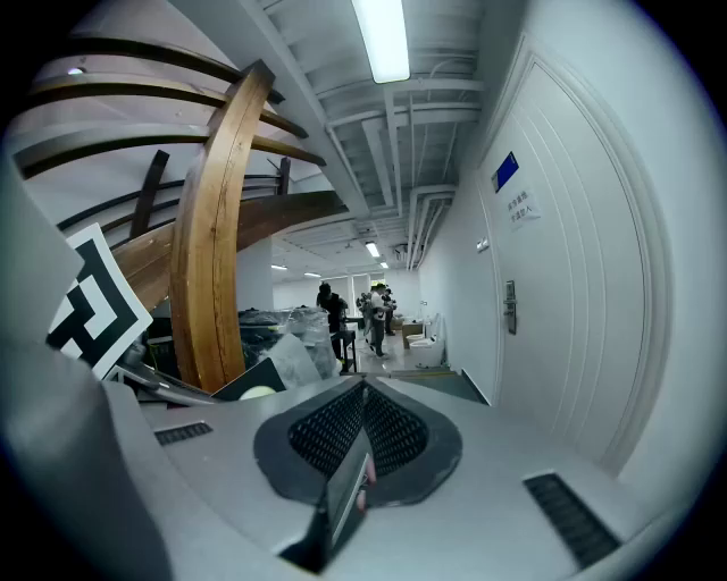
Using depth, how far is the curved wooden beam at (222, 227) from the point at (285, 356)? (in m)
Roughly 0.44 m.
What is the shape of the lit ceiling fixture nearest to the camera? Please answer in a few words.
A long rectangle
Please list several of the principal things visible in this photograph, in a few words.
Door, wooden beams, ceiling lights, pipes, people
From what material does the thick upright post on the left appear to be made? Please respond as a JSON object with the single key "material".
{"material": "wood"}
